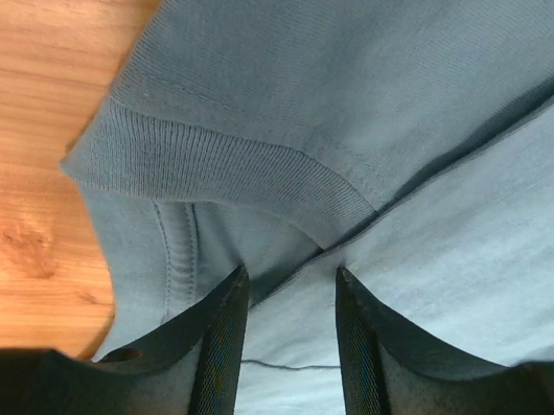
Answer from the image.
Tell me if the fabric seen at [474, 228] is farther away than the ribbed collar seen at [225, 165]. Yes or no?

yes

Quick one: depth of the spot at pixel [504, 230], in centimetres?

13.5 cm

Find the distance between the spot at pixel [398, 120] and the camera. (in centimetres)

10.3 cm

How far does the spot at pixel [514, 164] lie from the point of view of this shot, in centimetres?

11.4 cm

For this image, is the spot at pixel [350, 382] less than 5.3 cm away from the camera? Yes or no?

no

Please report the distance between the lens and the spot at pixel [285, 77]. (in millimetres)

93 mm

